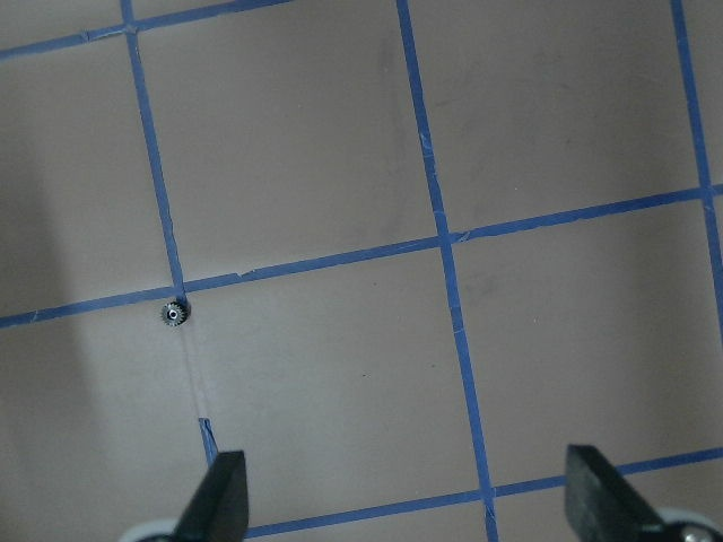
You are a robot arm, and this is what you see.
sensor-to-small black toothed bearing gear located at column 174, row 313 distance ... 48 cm
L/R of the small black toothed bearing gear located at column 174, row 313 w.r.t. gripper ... left
